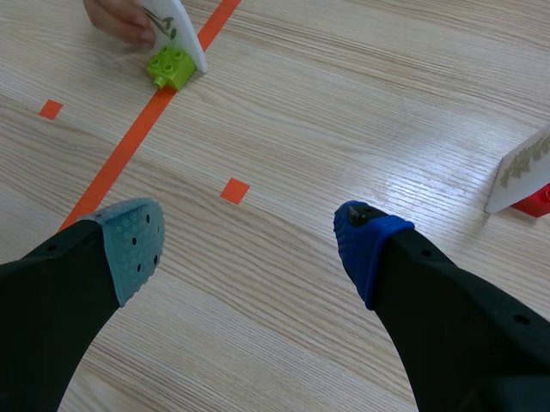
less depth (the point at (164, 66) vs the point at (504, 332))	the point at (504, 332)
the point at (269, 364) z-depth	24.7 cm
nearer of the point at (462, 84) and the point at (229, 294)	the point at (229, 294)
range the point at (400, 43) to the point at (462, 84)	7.5 cm
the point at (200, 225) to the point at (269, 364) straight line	12.4 cm
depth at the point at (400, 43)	33.8 cm
